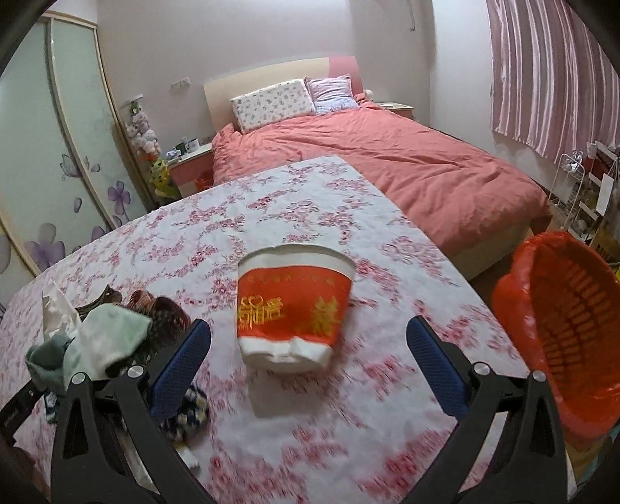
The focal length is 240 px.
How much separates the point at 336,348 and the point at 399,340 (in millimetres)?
47

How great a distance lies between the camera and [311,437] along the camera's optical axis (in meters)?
0.119

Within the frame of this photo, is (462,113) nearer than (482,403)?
No

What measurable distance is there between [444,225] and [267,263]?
24.55 inches

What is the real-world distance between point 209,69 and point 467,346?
7.994ft

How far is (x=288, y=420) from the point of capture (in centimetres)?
12.9

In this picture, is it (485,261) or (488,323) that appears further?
(485,261)

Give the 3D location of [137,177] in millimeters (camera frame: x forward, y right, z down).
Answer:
(1790, -1674, -723)

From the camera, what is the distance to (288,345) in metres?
0.141

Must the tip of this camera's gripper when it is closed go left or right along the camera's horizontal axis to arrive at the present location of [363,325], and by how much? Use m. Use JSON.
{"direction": "right", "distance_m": 0.040}

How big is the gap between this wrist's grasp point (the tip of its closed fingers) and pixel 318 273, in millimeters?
44

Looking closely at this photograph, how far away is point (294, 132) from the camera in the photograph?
153.6cm

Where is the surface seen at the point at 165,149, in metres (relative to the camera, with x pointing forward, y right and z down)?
(1.839, -1.389, -0.989)

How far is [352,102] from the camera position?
6.218ft

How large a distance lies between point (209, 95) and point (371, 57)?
171.0 centimetres

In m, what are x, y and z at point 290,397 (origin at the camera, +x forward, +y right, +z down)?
(0.142, -0.013, 0.099)

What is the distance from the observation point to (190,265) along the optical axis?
0.833 feet

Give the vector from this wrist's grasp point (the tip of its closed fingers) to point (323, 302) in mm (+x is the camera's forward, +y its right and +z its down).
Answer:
(27, 7, -3)

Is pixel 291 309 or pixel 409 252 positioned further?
pixel 409 252

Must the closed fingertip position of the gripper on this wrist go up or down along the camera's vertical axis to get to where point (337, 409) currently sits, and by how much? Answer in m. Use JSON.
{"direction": "down", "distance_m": 0.066}

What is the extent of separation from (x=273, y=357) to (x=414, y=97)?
319.0 cm

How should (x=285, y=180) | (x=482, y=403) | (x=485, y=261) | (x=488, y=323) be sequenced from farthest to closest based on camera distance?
(x=485, y=261)
(x=285, y=180)
(x=488, y=323)
(x=482, y=403)

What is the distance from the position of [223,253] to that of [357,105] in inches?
86.21

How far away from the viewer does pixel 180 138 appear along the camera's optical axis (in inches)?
72.39

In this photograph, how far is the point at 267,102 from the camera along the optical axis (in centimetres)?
172.9

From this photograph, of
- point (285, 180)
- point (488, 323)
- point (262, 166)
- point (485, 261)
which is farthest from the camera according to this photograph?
point (262, 166)

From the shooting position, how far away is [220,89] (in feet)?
5.414
